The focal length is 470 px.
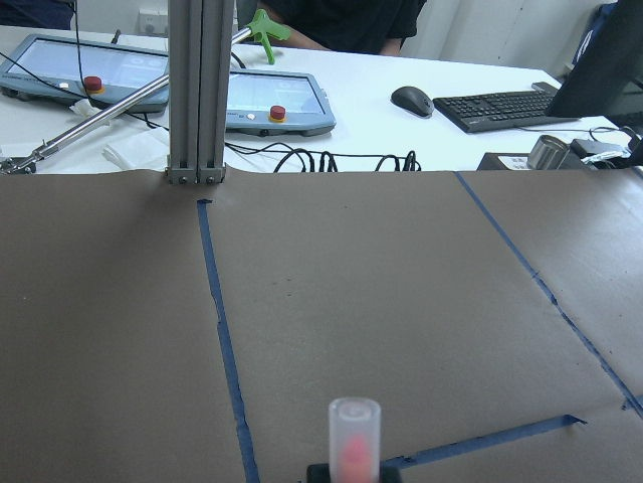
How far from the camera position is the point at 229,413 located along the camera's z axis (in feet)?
1.260

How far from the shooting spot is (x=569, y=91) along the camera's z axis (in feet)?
2.829

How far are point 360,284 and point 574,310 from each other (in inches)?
10.52

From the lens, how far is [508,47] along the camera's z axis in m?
2.094

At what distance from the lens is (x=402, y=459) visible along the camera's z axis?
385mm

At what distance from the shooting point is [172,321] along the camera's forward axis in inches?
17.22

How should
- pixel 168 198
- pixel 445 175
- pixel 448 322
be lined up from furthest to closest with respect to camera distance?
pixel 445 175 > pixel 168 198 > pixel 448 322

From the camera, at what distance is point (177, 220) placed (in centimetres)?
53.5

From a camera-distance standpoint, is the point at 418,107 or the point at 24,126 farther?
the point at 418,107

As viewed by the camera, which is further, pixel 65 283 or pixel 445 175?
pixel 445 175

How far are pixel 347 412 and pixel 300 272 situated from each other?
369 mm

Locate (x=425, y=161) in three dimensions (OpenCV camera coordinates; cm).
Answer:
(21.0, -16.8, 94.8)

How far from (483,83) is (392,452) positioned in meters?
1.212

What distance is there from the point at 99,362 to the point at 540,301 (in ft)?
1.581

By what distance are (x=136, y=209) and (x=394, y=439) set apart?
0.367m

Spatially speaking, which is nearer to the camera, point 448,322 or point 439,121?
point 448,322

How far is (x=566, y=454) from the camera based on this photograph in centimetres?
42.0

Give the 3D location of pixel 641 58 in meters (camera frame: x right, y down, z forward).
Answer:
(0.605, -0.351, 0.878)

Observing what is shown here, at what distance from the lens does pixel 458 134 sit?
42.10 inches

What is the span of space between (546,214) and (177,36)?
56.5 centimetres

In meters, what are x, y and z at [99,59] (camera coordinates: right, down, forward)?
(-0.441, -0.366, 0.927)

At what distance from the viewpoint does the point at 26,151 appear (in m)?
0.713

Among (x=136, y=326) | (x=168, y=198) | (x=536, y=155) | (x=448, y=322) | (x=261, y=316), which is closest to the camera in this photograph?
(x=136, y=326)
